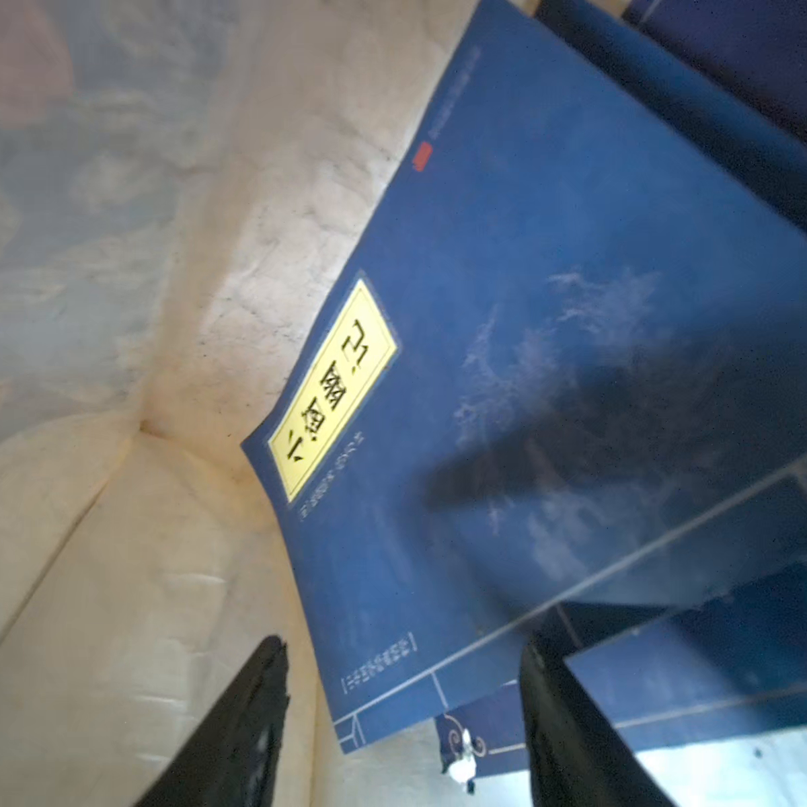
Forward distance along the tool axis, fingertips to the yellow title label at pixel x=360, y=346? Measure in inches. 3.0 inches.
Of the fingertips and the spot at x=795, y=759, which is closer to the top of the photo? The fingertips.
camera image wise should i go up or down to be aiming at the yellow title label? Up.
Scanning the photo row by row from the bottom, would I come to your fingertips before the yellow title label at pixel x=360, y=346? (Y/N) Y.
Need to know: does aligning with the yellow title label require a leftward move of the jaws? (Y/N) Y.
